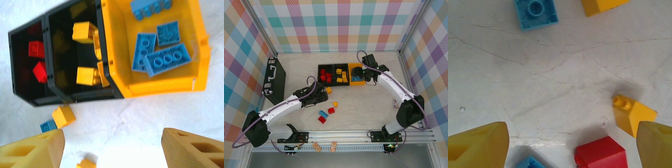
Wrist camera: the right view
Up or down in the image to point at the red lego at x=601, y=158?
In my own camera frame, to point at the red lego at x=601, y=158 I have to go down.
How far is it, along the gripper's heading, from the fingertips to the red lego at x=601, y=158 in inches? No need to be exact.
Projected onto the approach axis, the distance from the fingertips to the red lego at x=601, y=158 comes to 2 in.
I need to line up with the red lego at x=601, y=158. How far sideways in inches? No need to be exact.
The left/right gap between the gripper fingers and the red lego at x=601, y=158 measures 1 in right.
